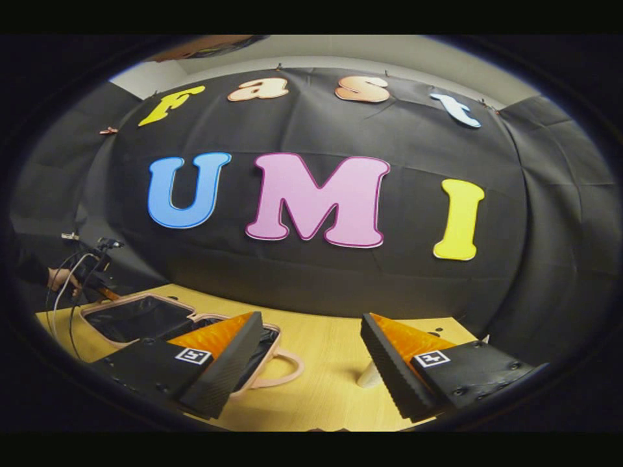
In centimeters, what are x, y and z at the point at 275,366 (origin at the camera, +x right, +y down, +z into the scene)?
(-7.4, 30.7, 33.2)

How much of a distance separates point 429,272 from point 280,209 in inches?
18.56

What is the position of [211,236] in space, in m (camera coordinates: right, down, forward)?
(-0.310, 0.009, 0.587)

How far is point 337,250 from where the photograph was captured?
0.538 meters

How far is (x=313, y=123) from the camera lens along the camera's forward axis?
1.778 feet

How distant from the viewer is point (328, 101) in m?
0.544

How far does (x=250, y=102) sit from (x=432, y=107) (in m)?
0.650

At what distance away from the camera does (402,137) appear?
51.6 centimetres

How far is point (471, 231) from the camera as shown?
485 millimetres

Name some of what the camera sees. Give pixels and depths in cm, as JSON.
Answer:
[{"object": "white skin care bottle", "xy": [368, 377], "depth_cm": 27.3}]

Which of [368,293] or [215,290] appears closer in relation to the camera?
[368,293]

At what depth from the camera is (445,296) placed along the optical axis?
1.665 ft

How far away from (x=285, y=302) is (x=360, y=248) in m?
0.297

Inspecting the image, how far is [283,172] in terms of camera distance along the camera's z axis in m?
0.543

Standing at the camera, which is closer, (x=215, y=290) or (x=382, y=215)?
(x=382, y=215)

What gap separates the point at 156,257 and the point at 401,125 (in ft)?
3.395

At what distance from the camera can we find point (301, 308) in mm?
594
